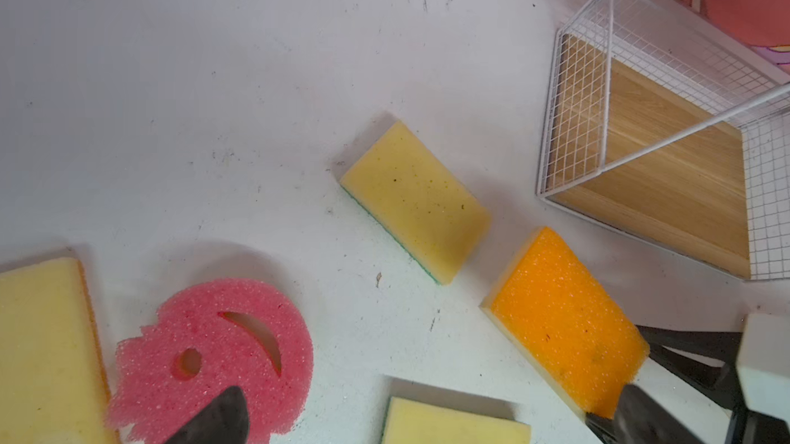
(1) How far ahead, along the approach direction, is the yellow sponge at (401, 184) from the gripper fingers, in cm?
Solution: Approximately 20.8 centimeters
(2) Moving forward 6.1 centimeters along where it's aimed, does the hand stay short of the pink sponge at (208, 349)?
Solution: Yes
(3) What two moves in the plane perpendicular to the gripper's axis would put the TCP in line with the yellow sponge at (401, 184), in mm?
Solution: 21 millimeters left / 39 millimeters down
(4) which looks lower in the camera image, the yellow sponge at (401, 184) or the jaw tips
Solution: The jaw tips
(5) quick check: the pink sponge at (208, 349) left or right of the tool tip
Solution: Left
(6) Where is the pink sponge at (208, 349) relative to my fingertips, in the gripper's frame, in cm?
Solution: 12.6 centimeters left / 8.2 centimeters down / 9.2 centimeters forward
